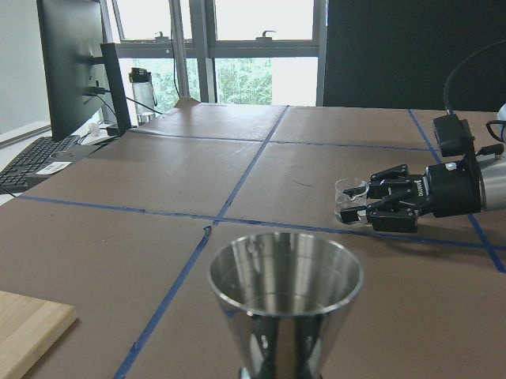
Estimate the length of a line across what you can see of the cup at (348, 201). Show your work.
Real span ≈ 4.6 cm
Opposite edges: (335, 201), (366, 201)
Span in pixels = 366 - 335 = 31 px
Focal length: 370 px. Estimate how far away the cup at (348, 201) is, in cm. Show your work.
Depth = focal length * real span / span in pixels = 370 * 4.6 / 31 = 54.9 cm
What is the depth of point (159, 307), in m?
0.423
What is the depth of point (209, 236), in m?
0.556
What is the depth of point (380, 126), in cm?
104.2
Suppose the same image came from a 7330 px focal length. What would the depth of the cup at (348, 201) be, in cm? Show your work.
Depth = focal length * real span / span in pixels = 7330 * 4.6 / 31 = 1087.7 cm
